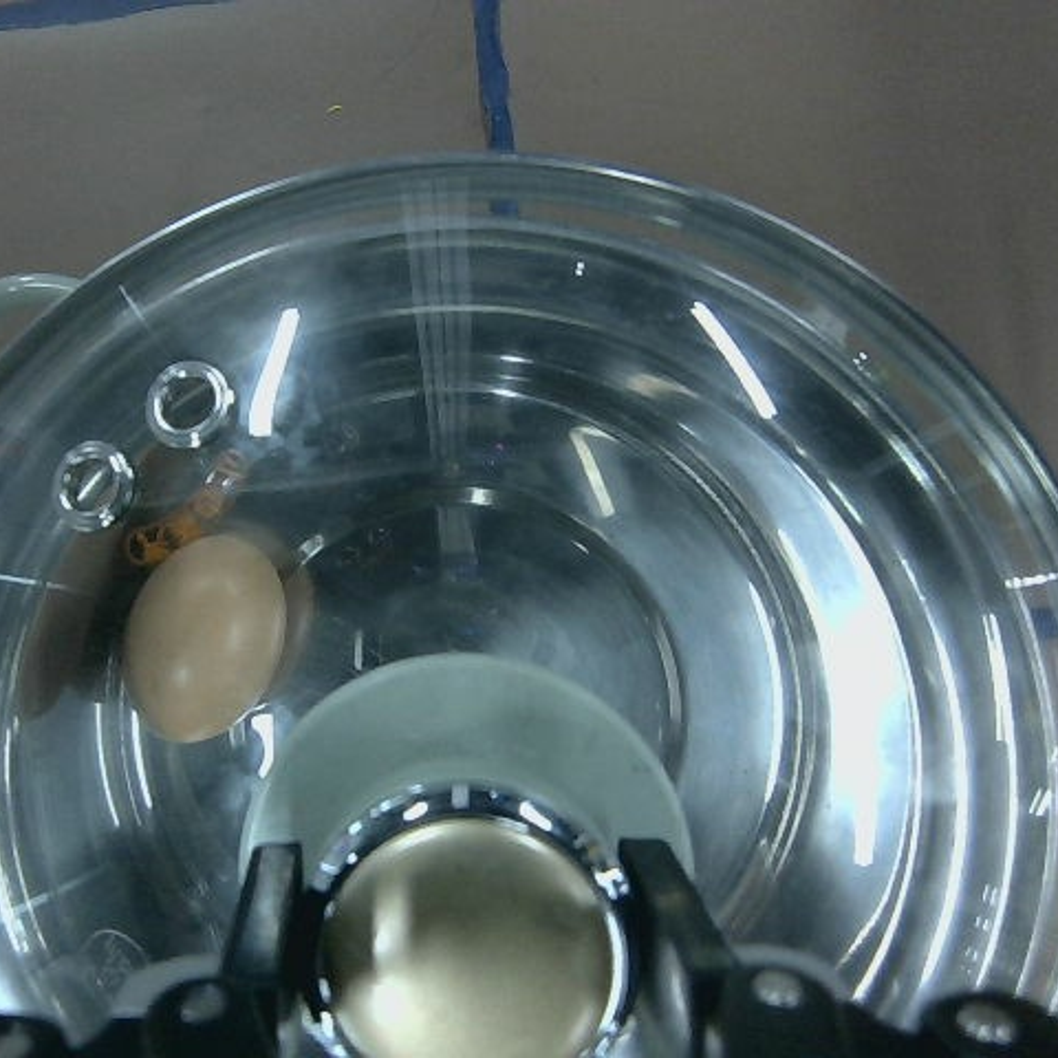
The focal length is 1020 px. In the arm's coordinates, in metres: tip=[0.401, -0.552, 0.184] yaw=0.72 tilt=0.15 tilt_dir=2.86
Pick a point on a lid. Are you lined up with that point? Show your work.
Lid: pixel (580, 424)
Going straight down, the gripper lands at: (459, 905)
Error right in the picture ≈ 0.031 m
Error up in the picture ≈ 0.088 m
Picture right, in the arm's axes = (cos(yaw), sin(yaw)) = (cos(0.72), sin(0.72)) = (0.752, 0.659)
Picture up, in the arm's axes = (-sin(yaw), cos(yaw)) = (-0.659, 0.752)
Move = error right · picture right + error up · picture up = 0.031 · (0.752, 0.659) + 0.088 · (-0.659, 0.752) = (-0.035, 0.087) m
Target = tip + move = (0.401, -0.552) + (-0.035, 0.087) = (0.366, -0.465) m
Distance to move = √((-0.035)² + 0.087²) = 0.094 m
Lined up (within 0.02 m)? 0.094 ≥ 0.02, so no
